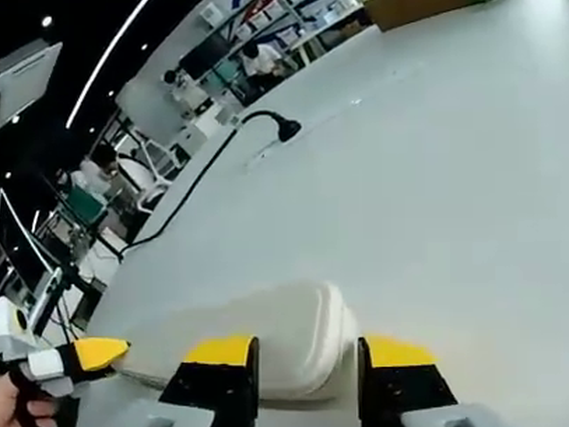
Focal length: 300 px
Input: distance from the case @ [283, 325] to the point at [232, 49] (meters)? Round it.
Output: about 5.82 m
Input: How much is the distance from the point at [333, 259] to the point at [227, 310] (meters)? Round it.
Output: about 0.08 m
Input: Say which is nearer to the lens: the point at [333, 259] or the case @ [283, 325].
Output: the case @ [283, 325]
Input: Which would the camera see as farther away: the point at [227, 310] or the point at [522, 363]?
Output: the point at [227, 310]
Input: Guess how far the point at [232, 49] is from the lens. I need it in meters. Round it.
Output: about 4.93 m
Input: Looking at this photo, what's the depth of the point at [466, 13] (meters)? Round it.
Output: about 0.36 m
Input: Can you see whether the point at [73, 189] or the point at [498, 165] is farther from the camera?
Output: the point at [73, 189]
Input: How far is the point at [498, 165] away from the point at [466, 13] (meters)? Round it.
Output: about 0.43 m
